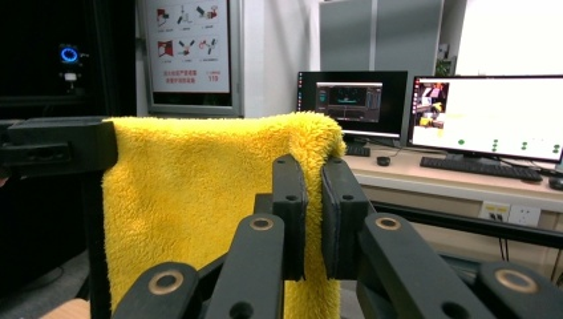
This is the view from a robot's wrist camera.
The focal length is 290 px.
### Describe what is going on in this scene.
Black gripper fingers are pinching a fuzzy yellow cloth, which hangs down in front of the camera. Another black gripper-like part is at the cloth's upper left corner. Behind it are a desk with two monitors and keyboards, and a framed poster on the wall.

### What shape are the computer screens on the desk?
The computer screens are rectangular.

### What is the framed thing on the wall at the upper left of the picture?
A poster with pictures and text

### how far away is pixel (460, 247) from the towel near (198, 200)
Roughly is fine.
54 in

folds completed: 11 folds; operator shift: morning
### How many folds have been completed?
11 folds

